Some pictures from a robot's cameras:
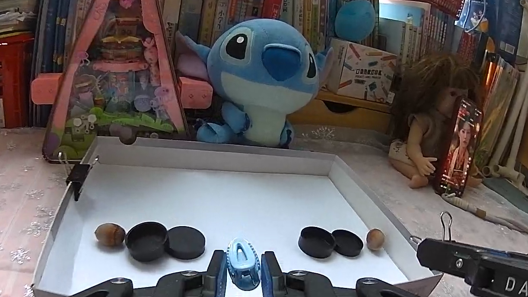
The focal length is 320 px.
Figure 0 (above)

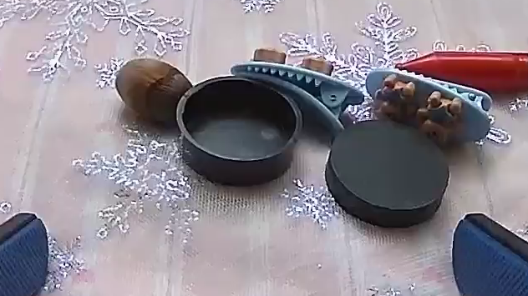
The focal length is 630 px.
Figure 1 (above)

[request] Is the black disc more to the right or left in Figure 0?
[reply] Left.
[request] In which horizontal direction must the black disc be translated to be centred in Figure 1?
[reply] Left.
